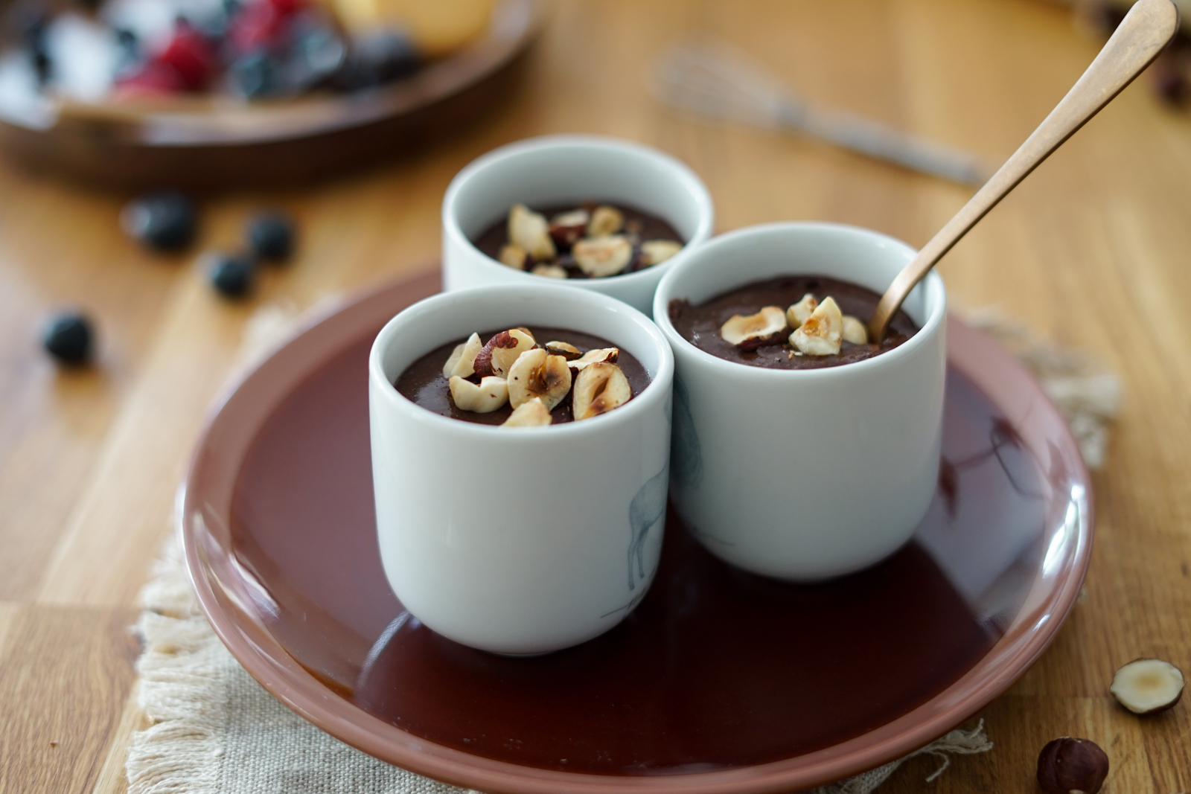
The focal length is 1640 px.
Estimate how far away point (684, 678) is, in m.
0.324
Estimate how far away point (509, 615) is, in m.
0.313
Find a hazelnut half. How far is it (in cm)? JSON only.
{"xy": [1147, 686], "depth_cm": 33.7}
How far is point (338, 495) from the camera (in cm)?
36.2
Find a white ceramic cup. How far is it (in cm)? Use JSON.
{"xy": [522, 484], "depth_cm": 29.6}
